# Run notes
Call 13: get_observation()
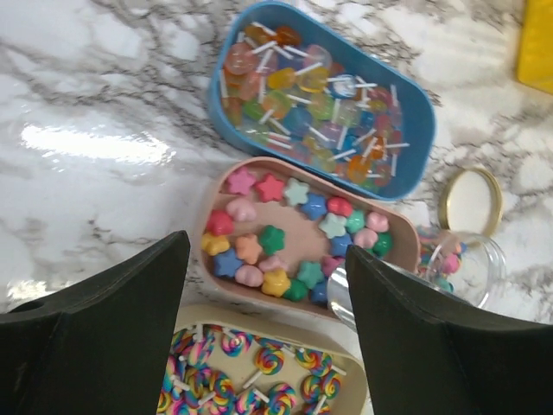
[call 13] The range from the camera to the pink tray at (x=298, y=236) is 11.5 inches.
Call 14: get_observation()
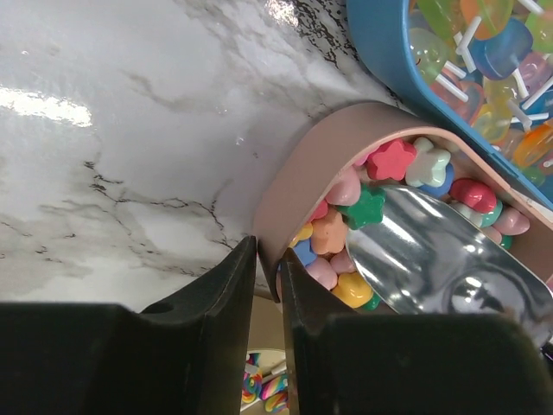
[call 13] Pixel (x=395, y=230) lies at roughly 12.2 inches from the camera.
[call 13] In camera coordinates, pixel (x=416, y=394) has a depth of 3.3 inches.
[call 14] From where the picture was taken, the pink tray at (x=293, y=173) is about 5.6 inches away.
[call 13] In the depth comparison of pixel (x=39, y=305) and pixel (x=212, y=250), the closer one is pixel (x=39, y=305).
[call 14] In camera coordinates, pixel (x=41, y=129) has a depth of 4.7 inches.
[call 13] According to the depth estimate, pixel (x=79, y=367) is 2.7 inches from the camera.
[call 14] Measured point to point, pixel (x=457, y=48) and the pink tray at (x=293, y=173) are 3.1 inches apart.
